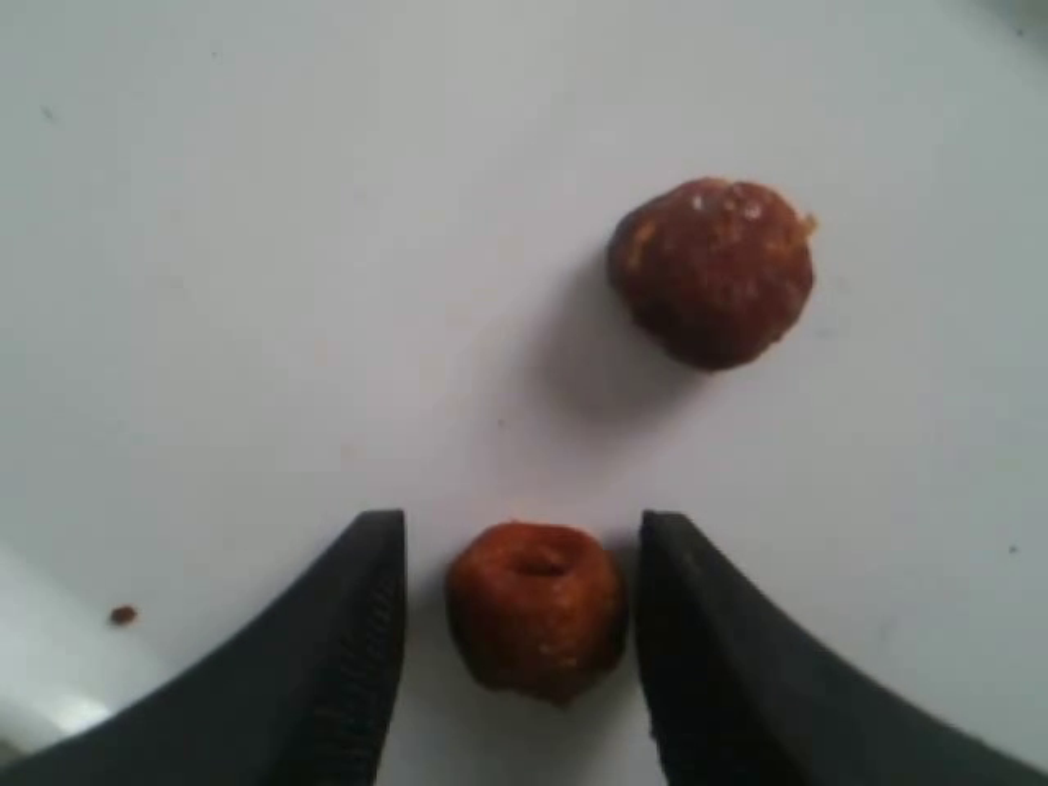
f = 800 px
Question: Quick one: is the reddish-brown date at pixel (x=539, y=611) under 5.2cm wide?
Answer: yep

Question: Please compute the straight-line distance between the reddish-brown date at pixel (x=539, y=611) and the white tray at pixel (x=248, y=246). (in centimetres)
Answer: approx 7.1cm

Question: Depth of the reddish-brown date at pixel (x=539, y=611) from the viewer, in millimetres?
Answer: 108mm, roughly.

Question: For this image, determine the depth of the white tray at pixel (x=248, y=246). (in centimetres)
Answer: Close to 12.6cm.

